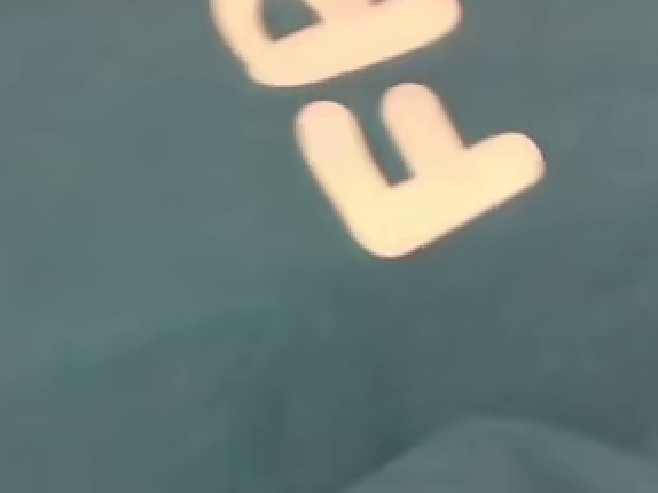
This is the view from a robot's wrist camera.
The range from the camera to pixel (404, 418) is 266 millimeters.
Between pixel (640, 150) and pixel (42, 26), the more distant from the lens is pixel (640, 150).
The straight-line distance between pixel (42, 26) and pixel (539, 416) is 122 millimeters.
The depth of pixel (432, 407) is 269 millimeters.
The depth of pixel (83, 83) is 258 millimeters.
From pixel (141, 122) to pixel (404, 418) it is 76 millimeters.
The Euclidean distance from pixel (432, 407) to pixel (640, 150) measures 75 millimeters.
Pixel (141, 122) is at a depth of 261 millimeters.
